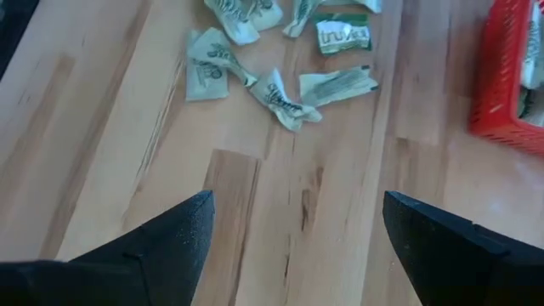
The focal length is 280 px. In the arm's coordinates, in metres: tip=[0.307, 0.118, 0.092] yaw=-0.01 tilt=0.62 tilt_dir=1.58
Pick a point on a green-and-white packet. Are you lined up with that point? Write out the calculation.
Green-and-white packet: at (293, 113)
Where the gripper would land if lowered straight down: (291, 213)
Error right in the image ≈ 0.002 m
Error up in the image ≈ 0.077 m
Image right, in the arm's axes = (cos(yaw), sin(yaw)) = (cos(-0.01), sin(-0.01)) = (1.000, -0.010)
Image up, in the arm's axes = (-sin(yaw), cos(yaw)) = (0.010, 1.000)
Move = error right × image right + error up × image up = 0.002 × (1.000, -0.010) + 0.077 × (0.010, 1.000) = (0.003, 0.077) m
Goal = tip + move = (0.307, 0.118) + (0.003, 0.077) = (0.310, 0.195) m
Distance to move = √(0.003² + 0.077²) = 0.077 m
Lined up (within 0.02 m)? 0.077 ≥ 0.02, so no
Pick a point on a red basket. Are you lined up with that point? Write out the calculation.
Red basket: at (495, 124)
Where the gripper would land if lowered straight down: (291, 213)
Error right in the image ≈ 0.144 m
Error up in the image ≈ 0.061 m
Image right, in the arm's axes = (cos(yaw), sin(yaw)) = (cos(-0.01), sin(-0.01)) = (1.000, -0.010)
Image up, in the arm's axes = (-sin(yaw), cos(yaw)) = (0.010, 1.000)
Move = error right × image right + error up × image up = 0.144 × (1.000, -0.010) + 0.061 × (0.010, 1.000) = (0.145, 0.060) m
Goal = tip + move = (0.307, 0.118) + (0.145, 0.060) = (0.452, 0.178) m
Distance to move = √(0.145² + 0.060²) = 0.157 m
Lined up (within 0.02 m)? 0.157 ≥ 0.02, so no
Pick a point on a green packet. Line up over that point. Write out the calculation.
Green packet: at (342, 28)
Where the gripper would land if lowered straight down: (291, 213)
Error right in the image ≈ 0.044 m
Error up in the image ≈ 0.153 m
Image right, in the arm's axes = (cos(yaw), sin(yaw)) = (cos(-0.01), sin(-0.01)) = (1.000, -0.010)
Image up, in the arm's axes = (-sin(yaw), cos(yaw)) = (0.010, 1.000)
Move = error right × image right + error up × image up = 0.044 × (1.000, -0.010) + 0.153 × (0.010, 1.000) = (0.046, 0.153) m
Goal = tip + move = (0.307, 0.118) + (0.046, 0.153) = (0.353, 0.271) m
Distance to move = √(0.046² + 0.153²) = 0.160 m
Lined up before the move (within 0.02 m)? 0.160 ≥ 0.02, so no
